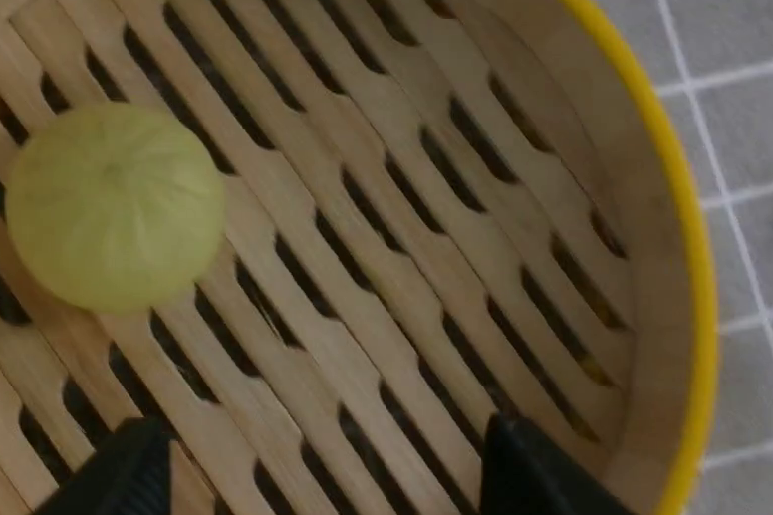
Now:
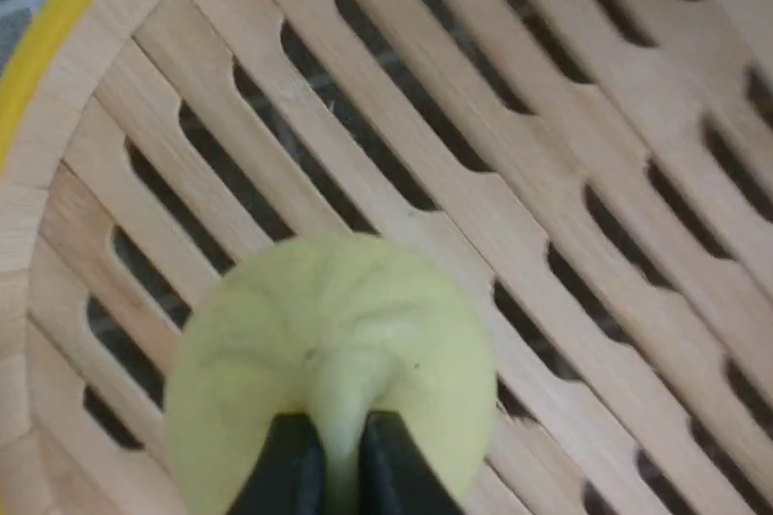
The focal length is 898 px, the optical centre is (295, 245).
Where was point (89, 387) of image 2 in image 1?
out of view
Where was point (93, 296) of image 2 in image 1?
out of view
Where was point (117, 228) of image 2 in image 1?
out of view
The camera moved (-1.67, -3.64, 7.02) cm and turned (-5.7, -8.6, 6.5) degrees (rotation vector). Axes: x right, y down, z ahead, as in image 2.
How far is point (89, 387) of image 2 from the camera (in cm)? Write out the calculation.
Match in image 1: out of view, so can't triangulate
Depth by eye ≈ 19.4 cm
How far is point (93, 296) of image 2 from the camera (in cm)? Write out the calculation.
Match in image 1: out of view, so can't triangulate
Depth by eye ≈ 19.7 cm
